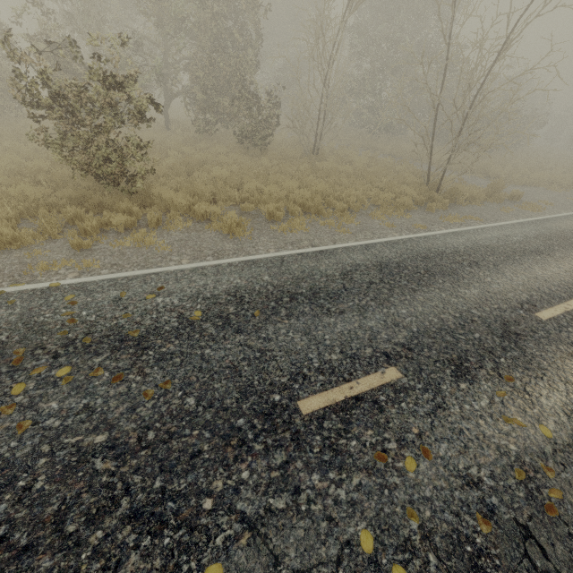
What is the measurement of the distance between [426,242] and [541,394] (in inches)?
189

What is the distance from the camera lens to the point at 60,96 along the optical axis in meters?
6.70

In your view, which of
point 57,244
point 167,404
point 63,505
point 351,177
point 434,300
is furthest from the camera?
point 351,177

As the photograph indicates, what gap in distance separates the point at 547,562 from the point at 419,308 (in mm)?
3339

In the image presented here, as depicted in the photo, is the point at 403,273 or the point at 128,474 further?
the point at 403,273

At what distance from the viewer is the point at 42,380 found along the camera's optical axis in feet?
10.7

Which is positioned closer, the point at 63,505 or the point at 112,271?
the point at 63,505

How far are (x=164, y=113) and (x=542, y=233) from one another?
66.2 ft

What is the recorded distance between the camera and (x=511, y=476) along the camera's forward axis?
2.93 metres

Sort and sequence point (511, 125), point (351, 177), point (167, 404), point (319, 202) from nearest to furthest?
1. point (167, 404)
2. point (319, 202)
3. point (351, 177)
4. point (511, 125)

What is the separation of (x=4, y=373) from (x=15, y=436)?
37.0 inches

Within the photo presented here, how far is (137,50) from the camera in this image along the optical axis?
1316 cm

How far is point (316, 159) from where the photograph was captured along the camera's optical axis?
15617 mm

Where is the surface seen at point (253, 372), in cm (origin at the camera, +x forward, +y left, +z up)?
(364, 42, -109)

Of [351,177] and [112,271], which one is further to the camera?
[351,177]

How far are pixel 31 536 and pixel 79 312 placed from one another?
9.28 feet

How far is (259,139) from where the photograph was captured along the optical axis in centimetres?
1481

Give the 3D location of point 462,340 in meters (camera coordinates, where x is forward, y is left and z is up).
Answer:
(4.52, -2.78, -0.86)

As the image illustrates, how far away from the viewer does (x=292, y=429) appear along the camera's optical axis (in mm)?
3080

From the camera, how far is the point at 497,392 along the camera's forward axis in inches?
148

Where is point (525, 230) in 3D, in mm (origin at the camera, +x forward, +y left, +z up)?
(9367, -7801, 1830)

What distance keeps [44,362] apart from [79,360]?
38 centimetres

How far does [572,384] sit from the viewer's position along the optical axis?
13.2ft
